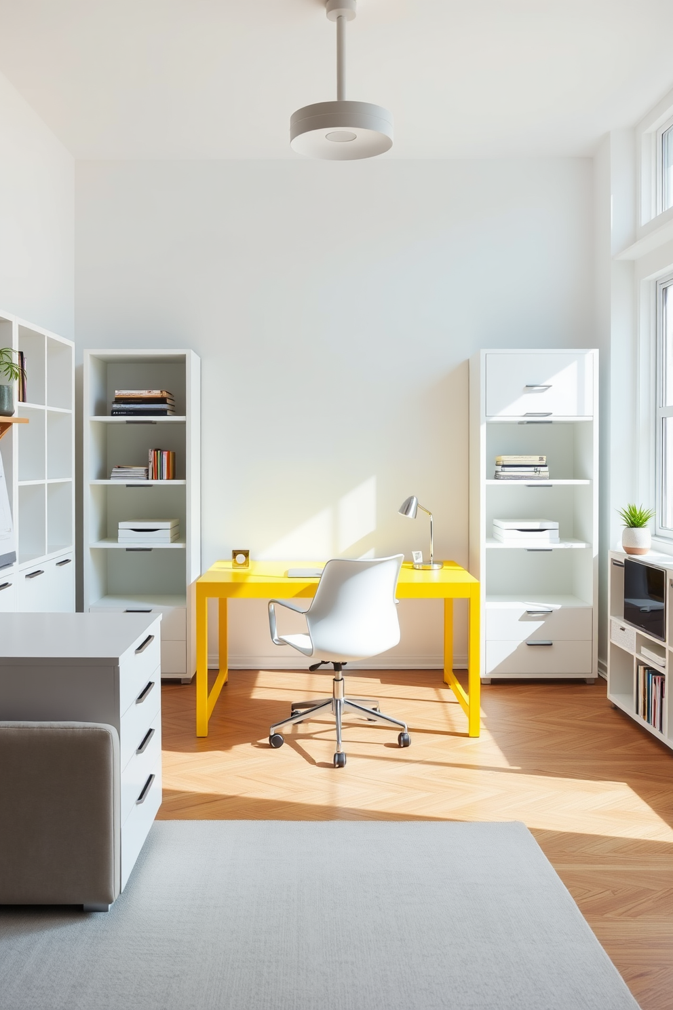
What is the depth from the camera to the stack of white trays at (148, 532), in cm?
455.1
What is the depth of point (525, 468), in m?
4.613
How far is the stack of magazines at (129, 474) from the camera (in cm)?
458.2
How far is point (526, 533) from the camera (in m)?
4.582
